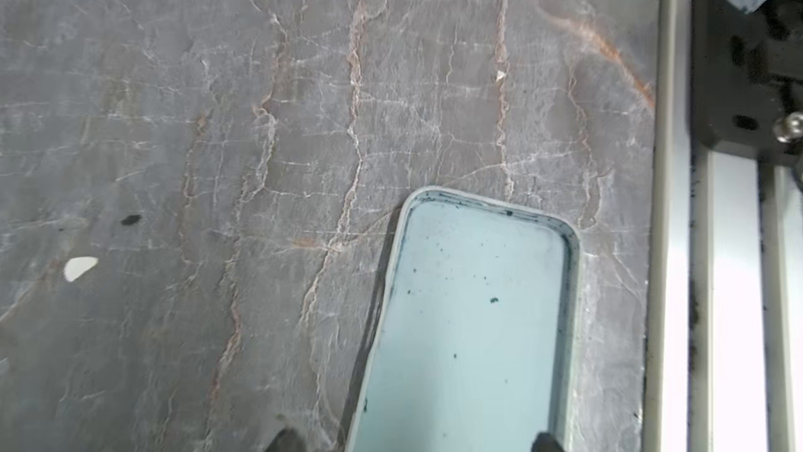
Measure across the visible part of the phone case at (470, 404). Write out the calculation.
Physical span: about 7.9 cm
Opposite edges: (352, 384), (565, 420)
Span in the image = sqrt((565 - 352)^2 + (420 - 384)^2) = 216 px
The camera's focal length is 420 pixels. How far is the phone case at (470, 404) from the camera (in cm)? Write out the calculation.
Depth = focal length * physical span / span in the image = 420 * 7.9 / 216 = 15.4 cm
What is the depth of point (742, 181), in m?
0.18
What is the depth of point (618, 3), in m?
0.22
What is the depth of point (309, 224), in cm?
17.6
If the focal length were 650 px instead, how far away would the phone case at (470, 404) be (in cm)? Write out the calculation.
Depth = focal length * physical span / span in the image = 650 * 7.9 / 216 = 23.8 cm
